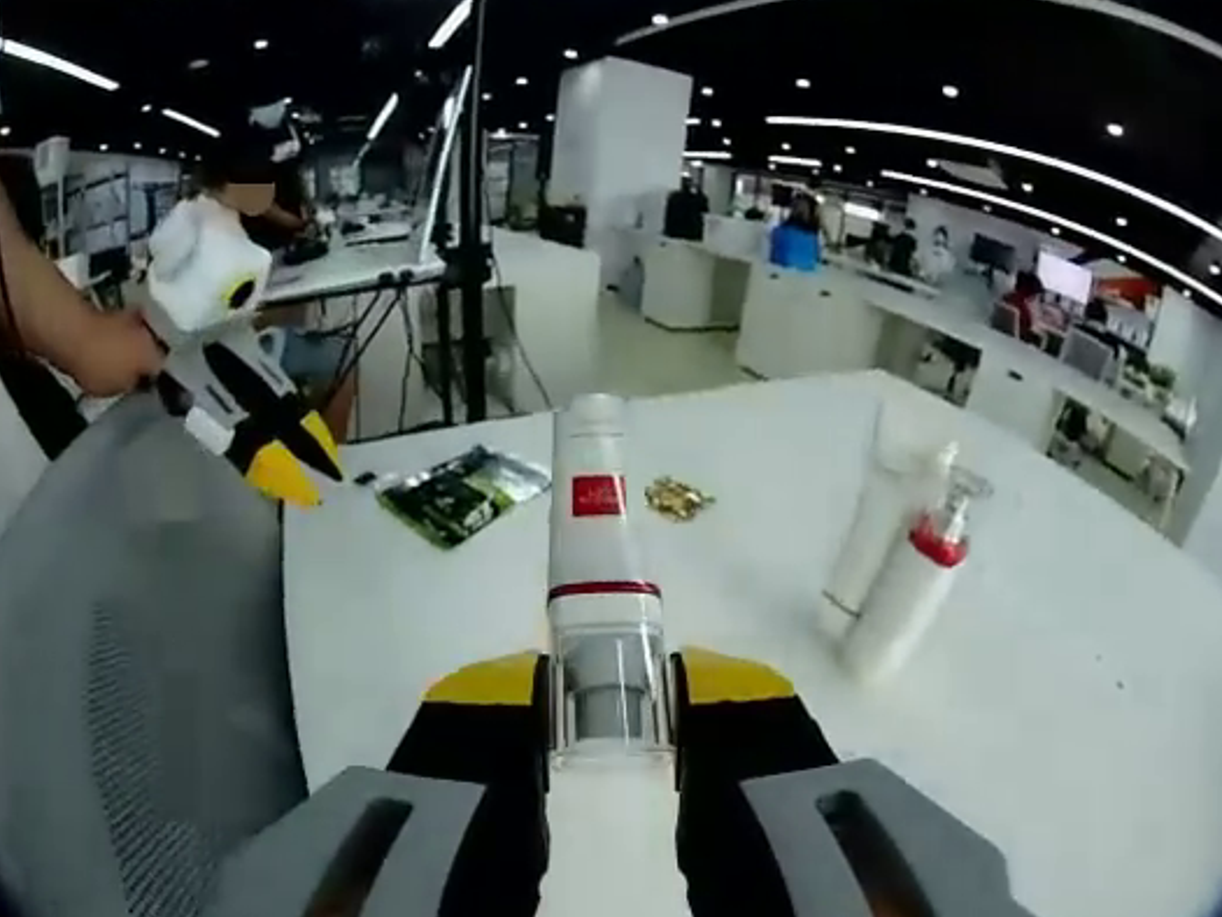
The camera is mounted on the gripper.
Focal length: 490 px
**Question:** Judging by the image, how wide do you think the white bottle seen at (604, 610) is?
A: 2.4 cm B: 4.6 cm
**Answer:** A

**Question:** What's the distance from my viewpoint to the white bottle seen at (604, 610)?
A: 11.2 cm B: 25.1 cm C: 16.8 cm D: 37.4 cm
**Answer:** A

